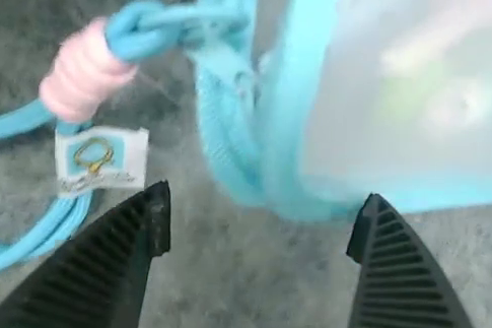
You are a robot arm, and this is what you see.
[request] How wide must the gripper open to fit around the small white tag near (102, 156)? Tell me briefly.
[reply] The small white tag near (102, 156): about 23mm.
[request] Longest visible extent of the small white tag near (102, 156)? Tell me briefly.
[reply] Looks like 33mm.
